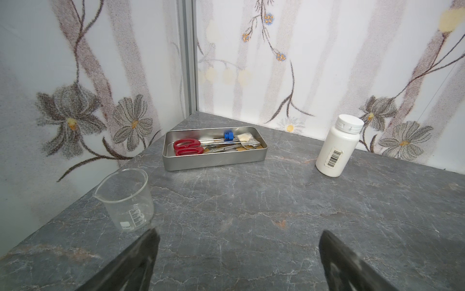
How much space is there between your fingertips and the white bottle, in millimeters? Roughly is fine.
=> 270
How much more must the gripper move forward for its fingers to be level with the grey metal tray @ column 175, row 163, in millimeters? Roughly is fine.
=> 180
What left-right shift would put the TCP in line with the grey metal tray, in millimeters? Roughly is fine. Count right as positive.
=> -108
